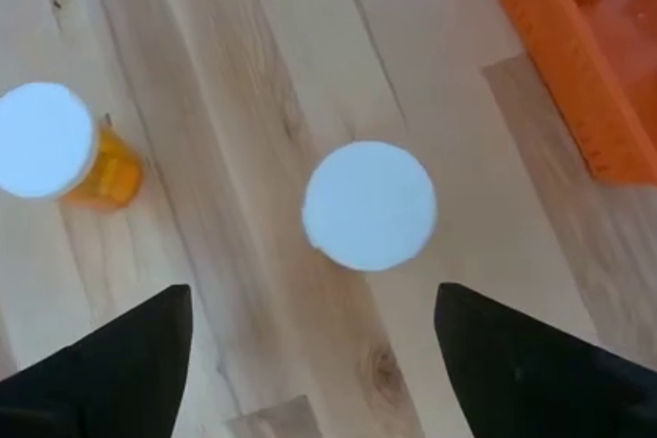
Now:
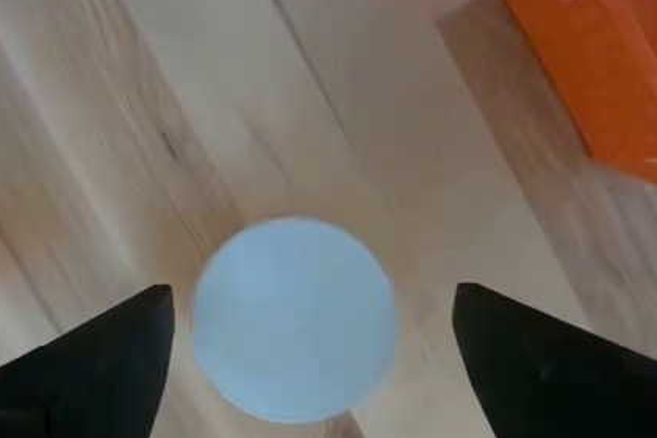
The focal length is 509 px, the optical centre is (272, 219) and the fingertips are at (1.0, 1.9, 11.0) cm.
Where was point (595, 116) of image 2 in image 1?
[590, 140]
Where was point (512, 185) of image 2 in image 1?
[529, 189]
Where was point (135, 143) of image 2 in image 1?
[264, 125]
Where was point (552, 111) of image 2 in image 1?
[564, 142]
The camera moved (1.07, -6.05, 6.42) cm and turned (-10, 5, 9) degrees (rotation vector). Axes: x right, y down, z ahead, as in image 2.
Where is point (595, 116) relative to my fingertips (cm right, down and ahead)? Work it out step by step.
Same point in image 1: (590, 140)
Lens distortion: small
Corrected for the turn = (590, 140) rotated by (10, -5, -9) degrees = (523, 6)
Shift in y = 6 - 116 = -110 px
Pixels from centre = 6 - 219 = -213 px
Depth = (focal length * move down - pixels from centre * move ahead) / shift = (509 * (-6.05) - (-213) * 6.42) / (-110) = (-3079.45 - (-1367.46)) / (-110) = -1711.99 / (-110) = 15.6 cm
Right of the camera = (x - centre x) * depth / focal length = (595 - 272) * 15.6 / 509 = 9.9 cm
Down from the camera = (y - centre y) * depth / focal length = (116 - 219) * 15.6 / 509 = -3.2 cm
Offset = (right, down, depth) - fingertips = (9.9, -3.2, 15.6) - (1.0, 1.9, 11.0) = (8.9, -5.1, 4.6) cm
If I closed now, would that point be between the fingertips? no
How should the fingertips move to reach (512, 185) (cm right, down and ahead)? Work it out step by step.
Same point in image 1: (529, 189)
Lens distortion: small
Corrected for the turn = (529, 189) rotated by (10, -5, -9) degrees = (468, 65)
Shift in y = 65 - 185 = -120 px
Pixels from centre = 65 - 219 = -154 px
Depth = (focal length * move down - pixels from centre * move ahead) / shift = (509 * (-6.05) - (-154) * 6.42) / (-120) = (-3079.45 - (-988.68)) / (-120) = -2090.77 / (-120) = 17.4 cm
Right of the camera = (x - centre x) * depth / focal length = (512 - 272) * 17.4 / 509 = 8.2 cm
Down from the camera = (y - centre y) * depth / focal length = (185 - 219) * 17.4 / 509 = -1.2 cm
Offset = (right, down, depth) - fingertips = (8.2, -1.2, 17.4) - (1.0, 1.9, 11.0) = (7.2, -3.1, 6.4) cm
If I closed now, would that point be between the fingertips? no
